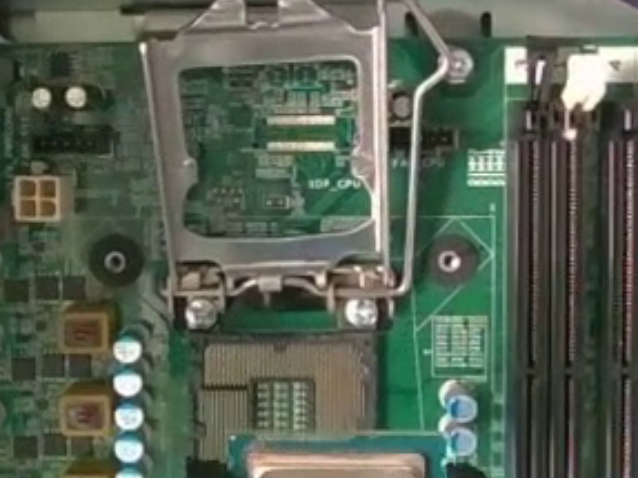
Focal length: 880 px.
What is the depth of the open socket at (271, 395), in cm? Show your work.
Real size ≈ 3.9 cm
Opposite edges: (196, 395), (374, 395)
Size in pixels = 374 - 196 = 178 px
Depth = focal length · real size / size in pixels = 880 · 3.9 / 178 = 19.3 cm
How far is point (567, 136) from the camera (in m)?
0.189
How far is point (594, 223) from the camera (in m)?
0.192
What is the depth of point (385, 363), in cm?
19.8
